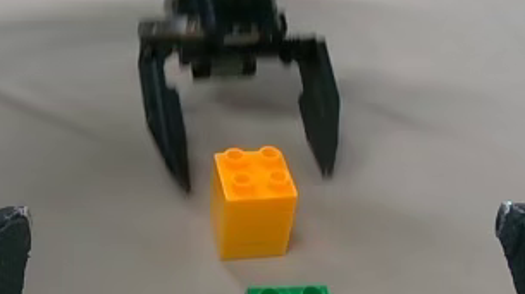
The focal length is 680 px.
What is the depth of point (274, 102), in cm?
39.4
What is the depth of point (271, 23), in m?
0.333
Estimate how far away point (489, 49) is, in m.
0.459
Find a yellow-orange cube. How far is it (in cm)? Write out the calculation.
Position in the image: (253, 184)
Endpoints: (254, 152), (254, 257)
Span in pixels = 257 - 152 = 105 px
True span ≈ 4.6 cm
Depth = focal length × true span / span in pixels = 680 × 4.6 / 105 = 29.8 cm
